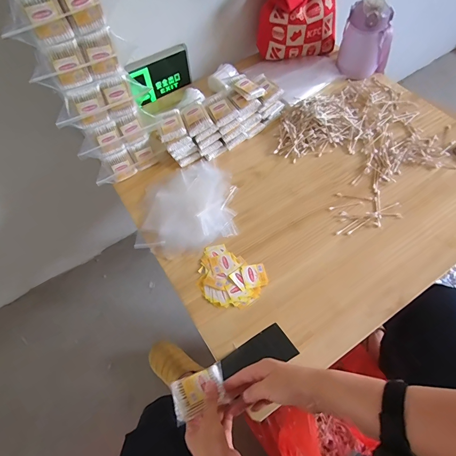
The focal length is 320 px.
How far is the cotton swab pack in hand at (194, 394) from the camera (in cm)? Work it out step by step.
Edges: (219, 362), (178, 426)
Actual size: about 11.9 cm
Size in the image = sqrt((219 - 178)^2 + (426 - 362)^2) = 76 px
Depth = focal length * actual size / size in the image = 320 * 11.9 / 76 = 50.1 cm
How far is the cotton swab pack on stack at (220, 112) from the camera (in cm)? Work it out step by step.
Edges: (212, 95), (229, 122)
Actual size: about 7.3 cm
Size in the image = sqrt((229 - 212)^2 + (122 - 95)^2) = 32 px
Depth = focal length * actual size / size in the image = 320 * 7.3 / 32 = 73.0 cm
